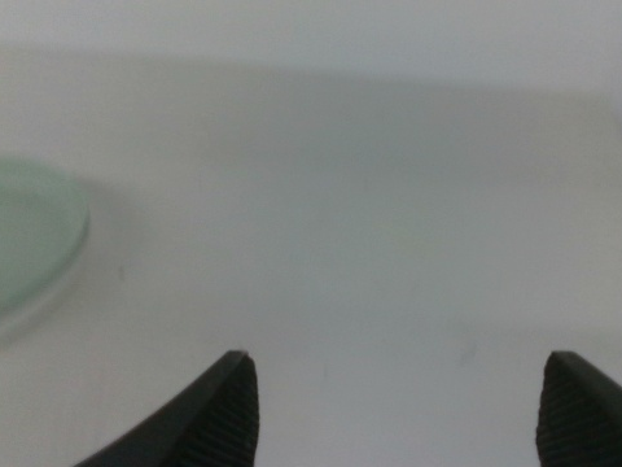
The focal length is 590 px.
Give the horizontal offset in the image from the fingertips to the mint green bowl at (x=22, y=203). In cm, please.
23.2 to the left

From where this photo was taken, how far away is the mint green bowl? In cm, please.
37.8

